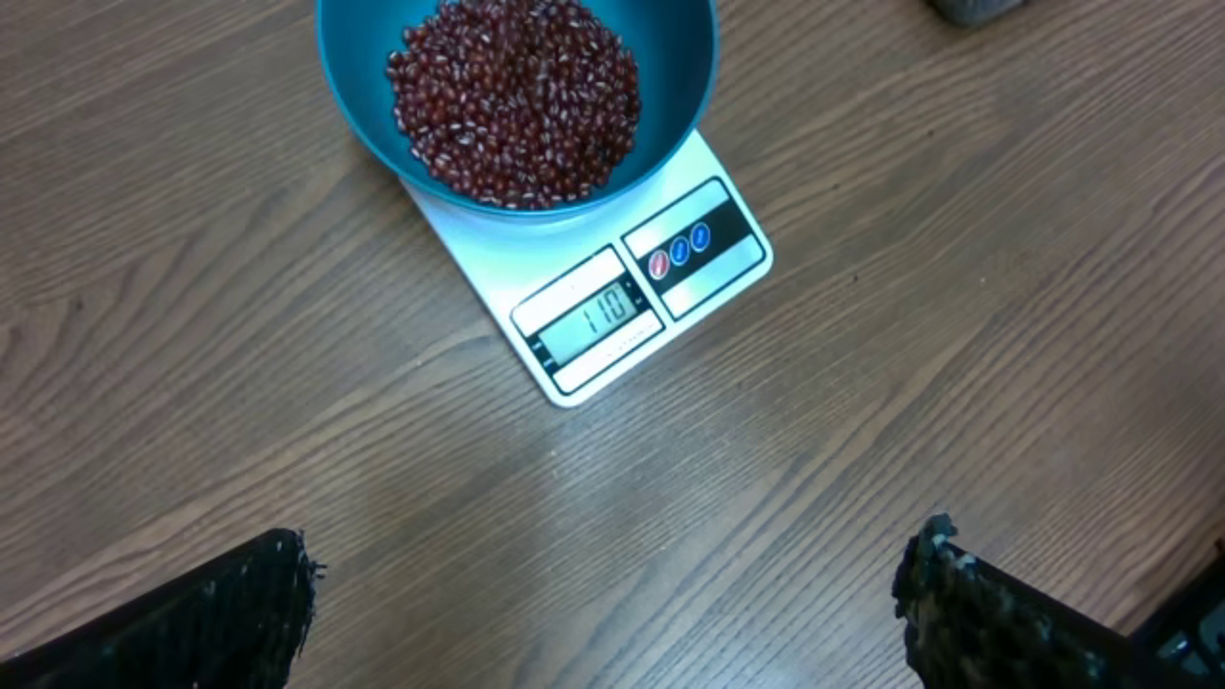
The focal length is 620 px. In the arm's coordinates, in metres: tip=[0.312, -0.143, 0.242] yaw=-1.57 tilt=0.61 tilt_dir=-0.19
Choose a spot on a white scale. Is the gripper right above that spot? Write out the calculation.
White scale: pixel (598, 280)
Going straight down, the gripper lands at: (552, 470)
Gap right in the image ≈ 0.021 m
Gap up in the image ≈ 0.101 m
Image right, in the arm's axes = (cos(yaw), sin(yaw)) = (cos(-1.57), sin(-1.57)) = (0.001, -1.000)
Image up, in the arm's axes = (-sin(yaw), cos(yaw)) = (1.000, 0.001)
Move = gap right × image right + gap up × image up = 0.021 × (0.001, -1.000) + 0.101 × (1.000, 0.001) = (0.101, -0.021) m
New position = tip + move = (0.312, -0.143) + (0.101, -0.021) = (0.413, -0.164) m
Length of the move = √(0.101² + (-0.021)²) = 0.103 m
Lined up (within 0.02 m)? 0.103 ≥ 0.02, so no
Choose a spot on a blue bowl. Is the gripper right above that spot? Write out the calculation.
Blue bowl: pixel (351, 46)
Going straight down, the gripper lands at: (552, 470)
Gap right in the image ≈ -0.094 m
Gap up in the image ≈ 0.185 m
Image right, in the arm's axes = (cos(yaw), sin(yaw)) = (cos(-1.57), sin(-1.57)) = (0.001, -1.000)
Image up, in the arm's axes = (-sin(yaw), cos(yaw)) = (1.000, 0.001)
Move = gap right × image right + gap up × image up = -0.094 × (0.001, -1.000) + 0.185 × (1.000, 0.001) = (0.185, 0.094) m
New position = tip + move = (0.312, -0.143) + (0.185, 0.094) = (0.497, -0.049) m
Length of the move = √(0.185² + 0.094²) = 0.208 m
Lined up (within 0.02 m)? 0.208 ≥ 0.02, so no
